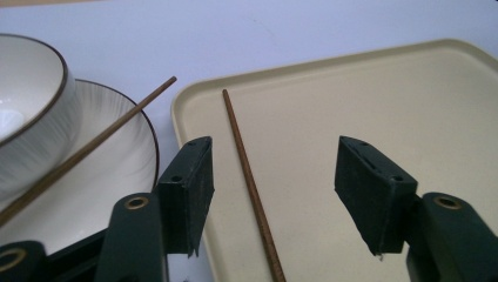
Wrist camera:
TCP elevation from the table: 0.08 m
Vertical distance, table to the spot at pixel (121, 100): 0.03 m
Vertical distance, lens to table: 0.17 m
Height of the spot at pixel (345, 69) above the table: 0.00 m
